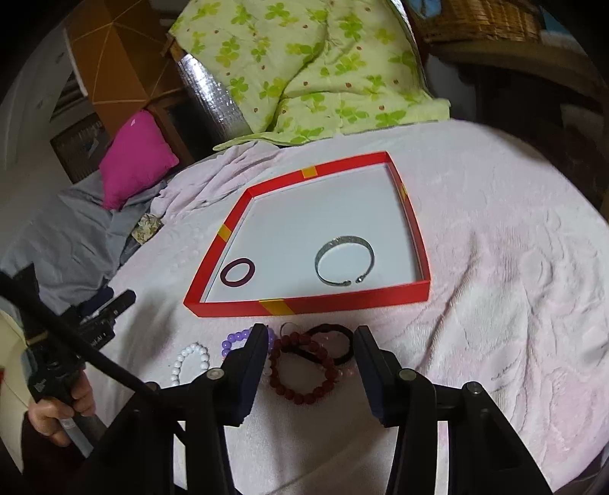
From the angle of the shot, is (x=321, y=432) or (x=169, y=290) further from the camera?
(x=169, y=290)

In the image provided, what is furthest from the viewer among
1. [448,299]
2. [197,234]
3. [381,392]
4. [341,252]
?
[197,234]

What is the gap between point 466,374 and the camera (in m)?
0.132

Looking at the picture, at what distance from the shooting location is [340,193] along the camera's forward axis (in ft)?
1.095

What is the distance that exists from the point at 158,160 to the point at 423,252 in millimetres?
922

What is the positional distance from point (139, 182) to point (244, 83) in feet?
1.872

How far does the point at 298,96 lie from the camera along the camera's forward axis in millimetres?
694

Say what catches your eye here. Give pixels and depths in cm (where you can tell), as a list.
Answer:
- dark red beaded bracelet (305, 369)
- pale pink blanket (495, 267): 17.8 cm

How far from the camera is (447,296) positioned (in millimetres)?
181

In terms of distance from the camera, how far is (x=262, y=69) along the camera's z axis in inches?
25.14

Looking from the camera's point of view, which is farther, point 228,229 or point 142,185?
point 142,185

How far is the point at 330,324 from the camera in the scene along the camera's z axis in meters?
0.189

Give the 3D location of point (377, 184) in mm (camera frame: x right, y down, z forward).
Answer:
(101, -123, 319)

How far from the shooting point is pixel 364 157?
0.349 m

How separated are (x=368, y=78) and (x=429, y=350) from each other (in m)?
0.825

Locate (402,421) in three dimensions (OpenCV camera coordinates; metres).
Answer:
(0.032, 0.052, 0.062)

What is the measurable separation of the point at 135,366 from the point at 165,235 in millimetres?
401

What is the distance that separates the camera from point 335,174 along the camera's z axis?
0.374m
